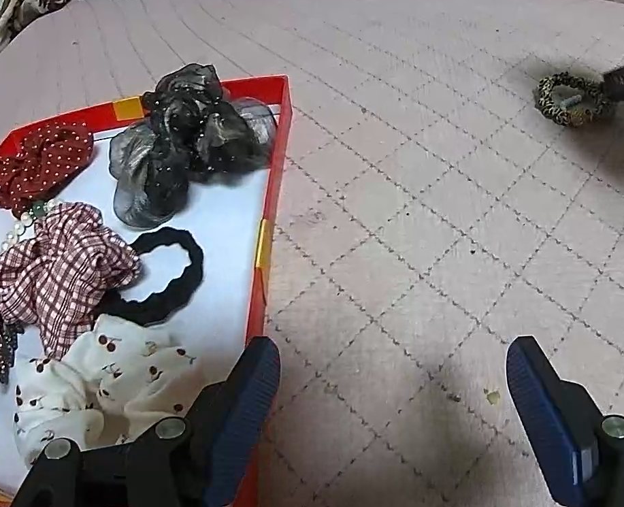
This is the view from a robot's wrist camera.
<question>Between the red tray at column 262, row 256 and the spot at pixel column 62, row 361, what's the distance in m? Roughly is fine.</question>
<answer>That's roughly 0.10 meters.</answer>
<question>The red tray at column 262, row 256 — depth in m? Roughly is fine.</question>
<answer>The depth is 0.17 meters.</answer>
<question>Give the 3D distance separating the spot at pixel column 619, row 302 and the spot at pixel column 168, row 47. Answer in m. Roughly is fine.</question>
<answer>That's roughly 0.45 meters.</answer>
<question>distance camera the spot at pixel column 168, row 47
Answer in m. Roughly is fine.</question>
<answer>It's 0.39 meters away.</answer>
